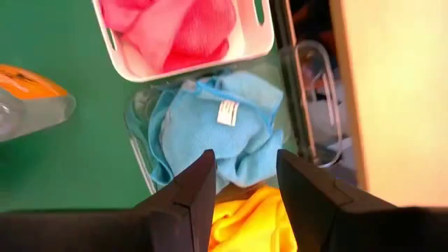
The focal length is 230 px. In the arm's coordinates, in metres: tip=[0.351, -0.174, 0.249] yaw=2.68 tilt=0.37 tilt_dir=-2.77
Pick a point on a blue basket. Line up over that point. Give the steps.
Blue basket: pixel (209, 143)
Going straight down, the gripper lands at: (198, 130)
Gap right in the picture ≈ 0.012 m
Gap up in the picture ≈ -0.015 m
Picture right, in the arm's axes = (cos(yaw), sin(yaw)) = (cos(2.68), sin(2.68)) = (-0.895, 0.445)
Picture up, in the arm's axes = (-sin(yaw), cos(yaw)) = (-0.445, -0.895)
Move = gap right * picture right + gap up * picture up = 0.012 * (-0.895, 0.445) + (-0.015) * (-0.445, -0.895) = (-0.004, 0.019) m
New position = tip + move = (0.351, -0.174) + (-0.004, 0.019) = (0.347, -0.155) m
Length of the move = sqrt((-0.004)^2 + 0.019^2) = 0.019 m
Lined up already (within 0.02 m)? 0.019 < 0.02, so yes
